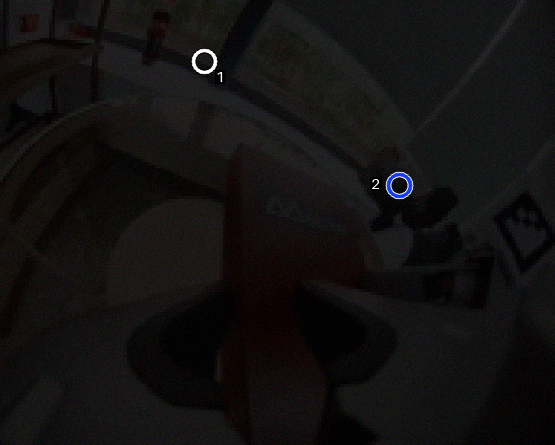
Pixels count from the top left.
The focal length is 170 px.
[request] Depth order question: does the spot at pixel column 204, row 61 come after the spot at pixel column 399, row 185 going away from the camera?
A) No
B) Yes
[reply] A)
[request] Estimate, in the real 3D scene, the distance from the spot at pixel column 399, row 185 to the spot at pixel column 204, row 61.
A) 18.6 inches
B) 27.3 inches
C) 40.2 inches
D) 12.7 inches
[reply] C)
